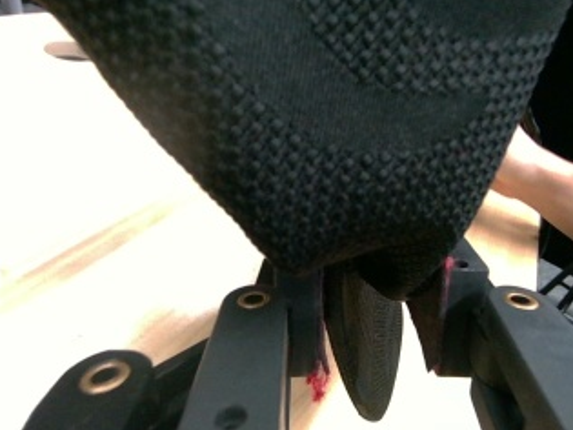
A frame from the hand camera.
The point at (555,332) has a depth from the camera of 0.060 meters.
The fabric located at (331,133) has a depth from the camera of 0.052 meters.
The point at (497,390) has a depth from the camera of 0.067 meters.
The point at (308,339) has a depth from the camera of 0.080 meters.
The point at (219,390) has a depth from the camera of 0.053 meters.
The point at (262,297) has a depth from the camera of 0.078 meters.
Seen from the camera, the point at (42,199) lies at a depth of 0.330 meters.
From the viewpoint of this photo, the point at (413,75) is 0.049 meters away.
